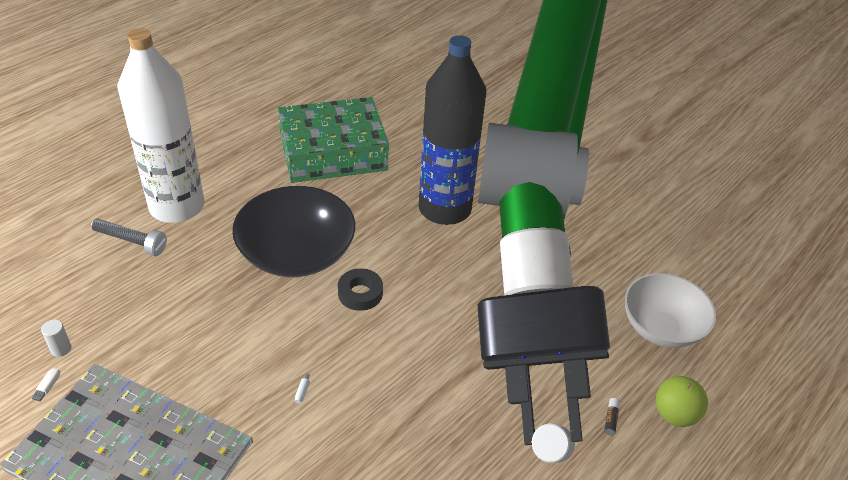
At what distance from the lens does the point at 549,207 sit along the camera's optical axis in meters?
0.781

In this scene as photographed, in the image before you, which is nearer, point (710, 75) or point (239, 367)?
point (239, 367)

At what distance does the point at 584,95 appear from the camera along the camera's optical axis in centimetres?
108.2

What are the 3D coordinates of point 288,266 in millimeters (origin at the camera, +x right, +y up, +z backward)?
(-204, -40, -1252)

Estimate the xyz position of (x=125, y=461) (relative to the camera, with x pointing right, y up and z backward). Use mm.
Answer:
(-360, -267, -1004)

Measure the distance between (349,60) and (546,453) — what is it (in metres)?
1.101

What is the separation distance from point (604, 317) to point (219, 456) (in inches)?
20.68

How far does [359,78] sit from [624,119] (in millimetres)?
510

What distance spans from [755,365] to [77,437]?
906mm

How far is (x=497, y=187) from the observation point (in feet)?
2.597

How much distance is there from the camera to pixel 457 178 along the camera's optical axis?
1270 millimetres

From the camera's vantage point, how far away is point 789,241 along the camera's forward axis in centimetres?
135.1

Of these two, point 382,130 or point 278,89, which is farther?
point 278,89

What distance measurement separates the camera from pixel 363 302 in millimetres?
1192

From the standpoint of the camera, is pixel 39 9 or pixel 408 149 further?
pixel 39 9

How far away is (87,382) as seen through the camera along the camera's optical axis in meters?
1.080

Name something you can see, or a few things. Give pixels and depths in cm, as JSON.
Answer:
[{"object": "bottle", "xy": [451, 136], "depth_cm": 121.1}]

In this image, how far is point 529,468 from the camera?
3.409 feet
